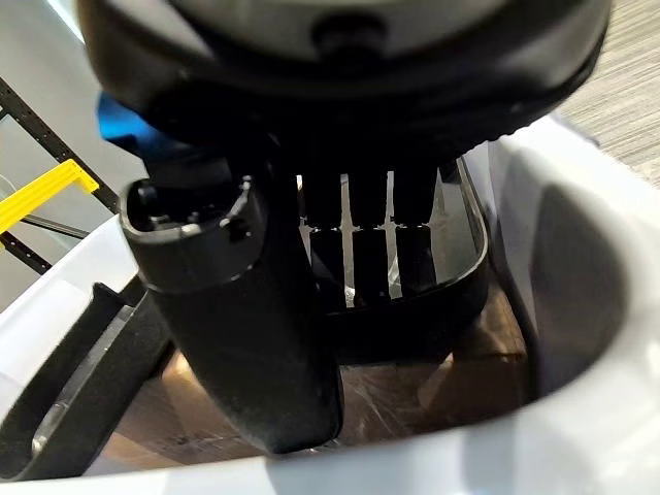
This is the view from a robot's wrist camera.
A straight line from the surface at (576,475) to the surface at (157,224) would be 0.102 m long.
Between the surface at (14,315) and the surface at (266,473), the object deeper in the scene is the surface at (14,315).
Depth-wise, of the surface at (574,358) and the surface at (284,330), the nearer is the surface at (284,330).
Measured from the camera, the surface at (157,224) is 0.061 m away.
